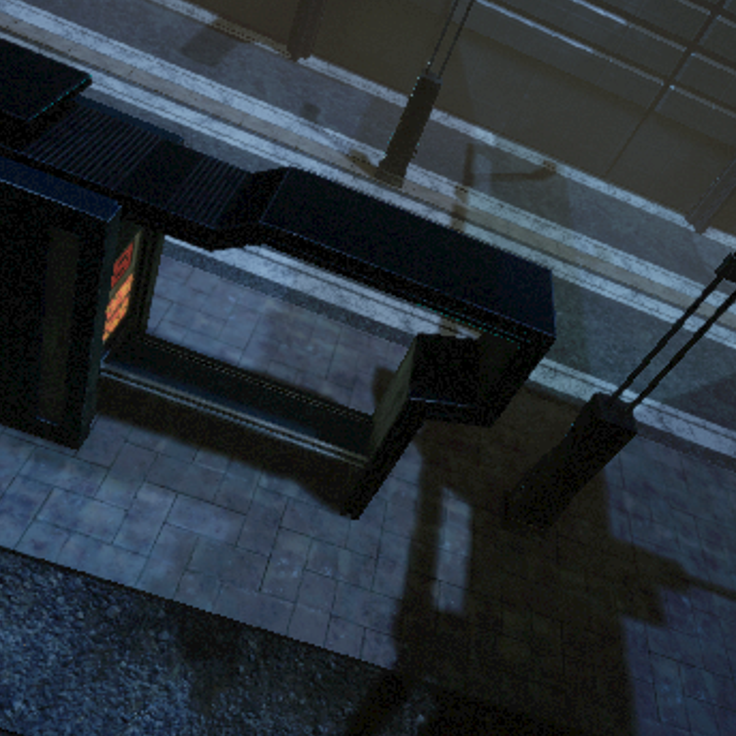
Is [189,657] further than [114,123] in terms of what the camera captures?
Yes

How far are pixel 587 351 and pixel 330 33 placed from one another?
1090 cm

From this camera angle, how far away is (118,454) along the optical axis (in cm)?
840

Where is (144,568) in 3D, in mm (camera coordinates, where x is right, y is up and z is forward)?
(-2345, -2057, 7672)

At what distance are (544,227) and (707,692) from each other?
9979 mm

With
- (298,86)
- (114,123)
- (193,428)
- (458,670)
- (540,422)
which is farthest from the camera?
(298,86)

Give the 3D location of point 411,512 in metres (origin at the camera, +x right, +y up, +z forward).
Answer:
(0.60, -1.83, 9.25)

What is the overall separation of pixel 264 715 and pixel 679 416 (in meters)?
8.82

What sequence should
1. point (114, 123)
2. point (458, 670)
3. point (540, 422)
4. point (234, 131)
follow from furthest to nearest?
1. point (234, 131)
2. point (540, 422)
3. point (458, 670)
4. point (114, 123)

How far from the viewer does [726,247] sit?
60.8 feet

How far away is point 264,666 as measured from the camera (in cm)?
782

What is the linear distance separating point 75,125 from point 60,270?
55.6 inches

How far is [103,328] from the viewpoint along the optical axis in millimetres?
7151

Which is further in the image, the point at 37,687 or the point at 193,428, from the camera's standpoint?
the point at 193,428

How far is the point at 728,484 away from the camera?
1178cm

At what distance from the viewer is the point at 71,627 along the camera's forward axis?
299 inches

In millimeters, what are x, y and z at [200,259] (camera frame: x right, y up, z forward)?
(-2681, 1804, 11042)

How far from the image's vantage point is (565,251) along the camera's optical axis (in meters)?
15.2

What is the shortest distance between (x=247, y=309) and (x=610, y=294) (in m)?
8.27

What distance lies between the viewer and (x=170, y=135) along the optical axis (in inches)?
278

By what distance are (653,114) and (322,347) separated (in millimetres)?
12436

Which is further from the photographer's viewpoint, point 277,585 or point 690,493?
point 690,493

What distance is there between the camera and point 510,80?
17.3 meters
